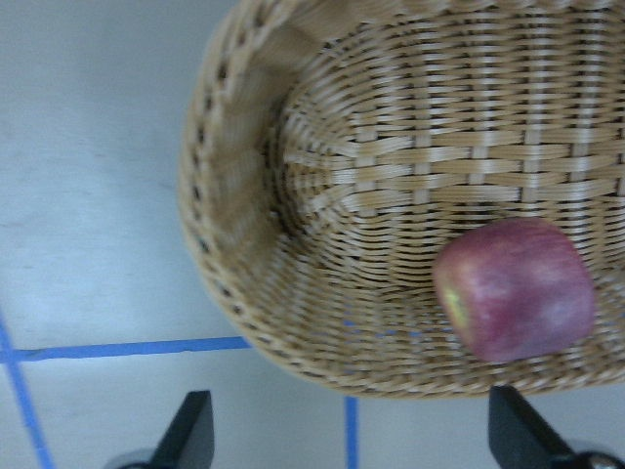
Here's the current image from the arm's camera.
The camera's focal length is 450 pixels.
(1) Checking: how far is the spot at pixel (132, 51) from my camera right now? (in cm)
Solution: 24.3
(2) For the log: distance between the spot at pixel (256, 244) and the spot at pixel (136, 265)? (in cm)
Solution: 9.2
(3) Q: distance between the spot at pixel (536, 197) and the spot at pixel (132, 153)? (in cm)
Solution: 24.1
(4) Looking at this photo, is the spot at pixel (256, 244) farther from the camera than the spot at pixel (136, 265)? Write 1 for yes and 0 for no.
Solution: 0
